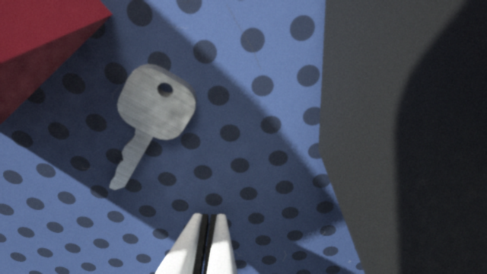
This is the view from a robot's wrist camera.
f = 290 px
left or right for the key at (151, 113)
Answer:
Left.
